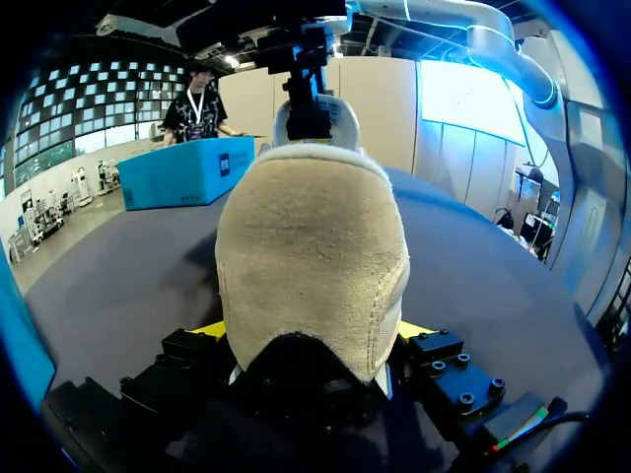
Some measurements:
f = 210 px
Does the gap between the lens and the spot at column 405, row 140 exceed 4000 mm? (yes/no)
No
Does the gap between the lens and the spot at column 244, row 250 exceed 100 mm? (yes/no)
No
Does the gap between the lens and the spot at column 351, row 96 exceed 790 mm? (yes/no)
Yes
Does the gap between the lens and the spot at column 287, row 281 exceed 50 mm? (yes/no)
Yes
Does the gap between the lens and the spot at column 161, row 140 exceed 5700 mm? (yes/no)
No
